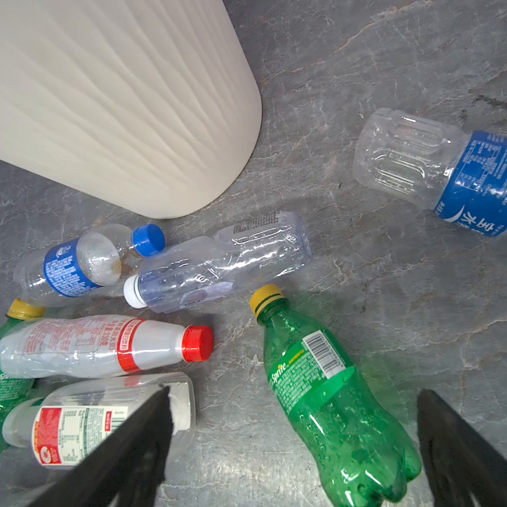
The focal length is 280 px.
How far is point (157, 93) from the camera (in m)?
0.201
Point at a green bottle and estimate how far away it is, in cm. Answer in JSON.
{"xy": [361, 446], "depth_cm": 17.0}
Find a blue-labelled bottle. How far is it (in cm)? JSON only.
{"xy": [476, 176], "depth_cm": 19.2}
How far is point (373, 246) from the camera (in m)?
0.260
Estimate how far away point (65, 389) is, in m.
0.260
